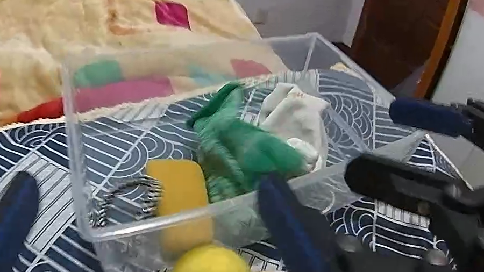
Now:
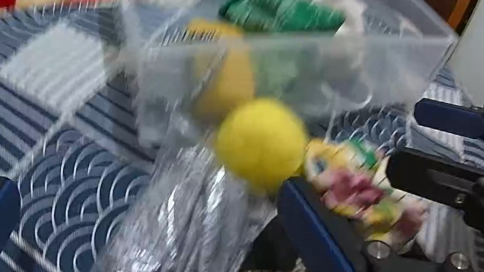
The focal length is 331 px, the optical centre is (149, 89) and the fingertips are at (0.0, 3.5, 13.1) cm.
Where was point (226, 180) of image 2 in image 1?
out of view
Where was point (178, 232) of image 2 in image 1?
out of view
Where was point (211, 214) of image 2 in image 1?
out of view
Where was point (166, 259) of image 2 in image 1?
out of view
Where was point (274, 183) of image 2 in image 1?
out of view
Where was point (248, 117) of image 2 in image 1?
[196, 268]
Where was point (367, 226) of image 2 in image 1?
out of view
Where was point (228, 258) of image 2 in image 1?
out of view
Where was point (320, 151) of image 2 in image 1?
out of view
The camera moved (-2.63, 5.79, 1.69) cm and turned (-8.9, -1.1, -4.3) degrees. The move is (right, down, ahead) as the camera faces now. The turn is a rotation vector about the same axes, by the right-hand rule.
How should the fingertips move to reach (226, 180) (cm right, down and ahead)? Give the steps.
In image 1: out of view, so can't triangulate
Depth by eye ≈ 14.0 cm
Right of the camera ≈ 3.4 cm
Down from the camera ≈ 4.1 cm
From the fingertips = (right, down, depth) - fingertips = (3.4, 4.1, 14.0) - (0.0, 3.5, 13.1) = (3.4, 0.6, 0.9) cm
Between the fingers? maybe
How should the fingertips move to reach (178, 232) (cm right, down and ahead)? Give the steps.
In image 1: out of view, so can't triangulate
Depth by eye ≈ 12.2 cm
Right of the camera ≈ 1.2 cm
Down from the camera ≈ 5.7 cm
From the fingertips = (right, down, depth) - fingertips = (1.2, 5.7, 12.2) - (0.0, 3.5, 13.1) = (1.2, 2.2, -0.9) cm
Between the fingers? no
